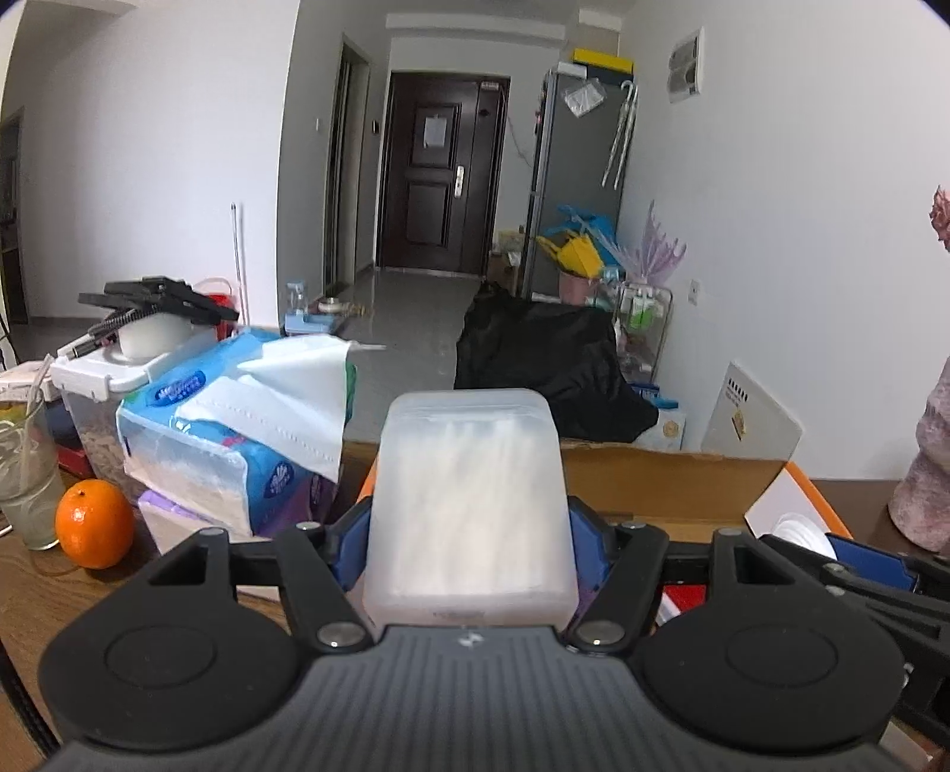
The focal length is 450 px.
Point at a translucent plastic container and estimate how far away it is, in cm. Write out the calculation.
Location: (469, 526)
Edge pixels: (372, 508), (567, 509)
Apparent size = √((567 − 372)² + (509 − 508)²) = 195 px
Physical size ≈ 5.4 cm
Distance = focal length × physical size / apparent size = 450 × 5.4 / 195 = 12.5 cm
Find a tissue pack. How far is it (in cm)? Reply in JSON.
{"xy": [212, 470], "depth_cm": 18.6}
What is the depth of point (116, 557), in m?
0.211
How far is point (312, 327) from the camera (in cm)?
250.8
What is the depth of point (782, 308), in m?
0.990
